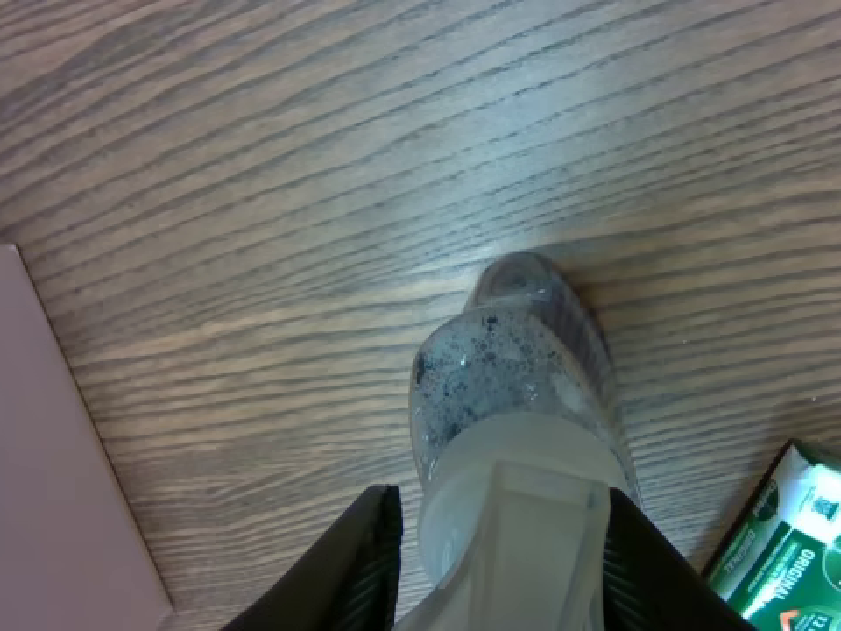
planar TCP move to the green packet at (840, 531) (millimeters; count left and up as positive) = -125, -85
